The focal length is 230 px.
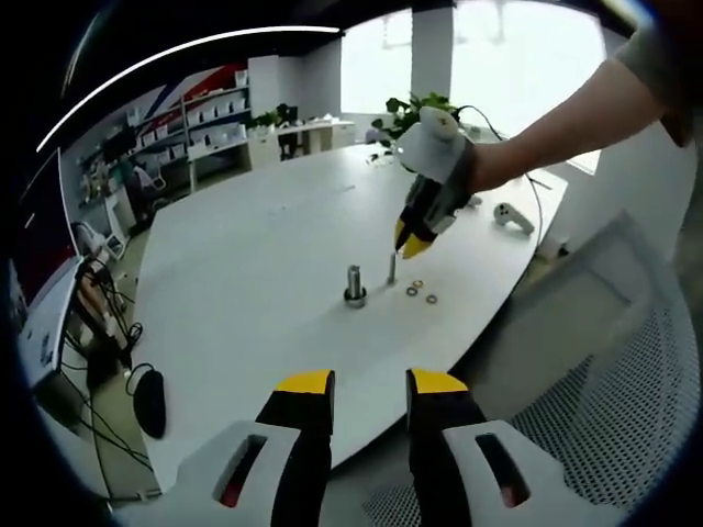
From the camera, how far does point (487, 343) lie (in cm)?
31.2

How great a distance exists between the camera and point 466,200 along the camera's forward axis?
26.3 cm

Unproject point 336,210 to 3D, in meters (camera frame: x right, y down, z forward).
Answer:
(-0.084, -0.159, 0.629)

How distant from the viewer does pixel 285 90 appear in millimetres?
3839

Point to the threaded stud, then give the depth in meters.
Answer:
(355, 282), 0.344 meters

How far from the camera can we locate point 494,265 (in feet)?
1.47

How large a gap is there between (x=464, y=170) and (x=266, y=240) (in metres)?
0.45

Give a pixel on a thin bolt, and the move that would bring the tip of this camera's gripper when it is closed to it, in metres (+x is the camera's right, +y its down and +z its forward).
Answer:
[391,267], offset (0.044, -0.051, 0.266)

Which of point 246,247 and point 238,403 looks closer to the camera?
point 238,403

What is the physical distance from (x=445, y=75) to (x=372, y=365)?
3.17 m

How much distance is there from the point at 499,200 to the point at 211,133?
5.26 m

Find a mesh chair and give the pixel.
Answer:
(615,373)

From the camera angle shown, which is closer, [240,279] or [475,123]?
[240,279]

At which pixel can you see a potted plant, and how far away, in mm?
(438, 101), 802 mm

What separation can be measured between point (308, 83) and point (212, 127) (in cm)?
224.8

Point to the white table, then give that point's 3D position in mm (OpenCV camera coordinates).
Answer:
[253,264], at (-241, -7, 450)

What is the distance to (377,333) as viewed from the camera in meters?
0.33

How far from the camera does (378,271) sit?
433 mm

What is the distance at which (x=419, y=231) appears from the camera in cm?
30.7

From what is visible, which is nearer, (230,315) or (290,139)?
(230,315)

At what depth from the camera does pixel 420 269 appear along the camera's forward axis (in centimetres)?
43.7

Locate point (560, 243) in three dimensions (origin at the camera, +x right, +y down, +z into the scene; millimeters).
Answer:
(1918, -242, 1705)
